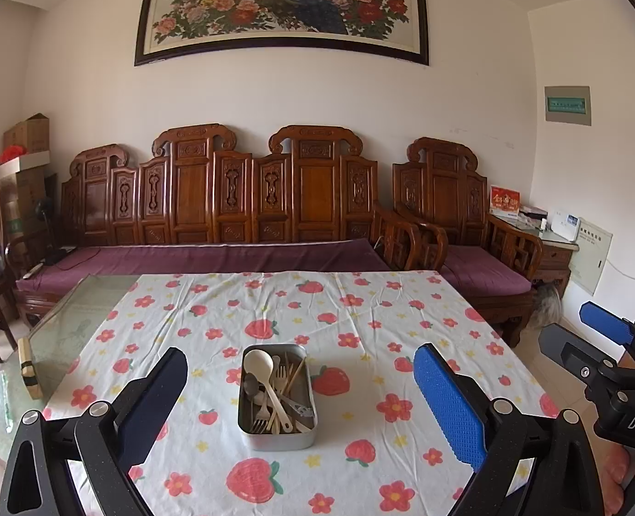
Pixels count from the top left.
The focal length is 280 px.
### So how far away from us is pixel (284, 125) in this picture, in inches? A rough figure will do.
Somewhere near 58in.

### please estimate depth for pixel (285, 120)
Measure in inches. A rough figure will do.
Estimated at 57in.

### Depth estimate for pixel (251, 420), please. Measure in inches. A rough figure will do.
I'd estimate 16in.

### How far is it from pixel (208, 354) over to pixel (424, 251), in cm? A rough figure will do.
Around 102cm, point to point.

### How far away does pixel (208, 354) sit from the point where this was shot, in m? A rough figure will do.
Looks like 0.56m.

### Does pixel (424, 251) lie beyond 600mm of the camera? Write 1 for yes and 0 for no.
1

